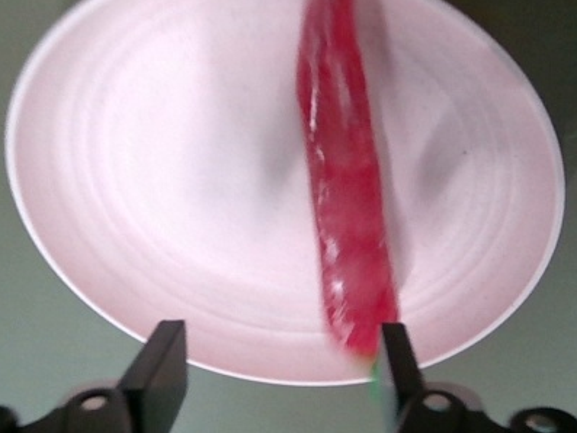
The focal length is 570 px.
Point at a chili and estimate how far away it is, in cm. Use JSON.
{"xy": [346, 173], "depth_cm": 19.2}
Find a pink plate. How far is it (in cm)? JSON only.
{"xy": [167, 189], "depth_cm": 22.7}
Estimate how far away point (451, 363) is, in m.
0.282
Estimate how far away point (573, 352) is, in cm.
26.8
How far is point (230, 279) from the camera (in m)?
0.252
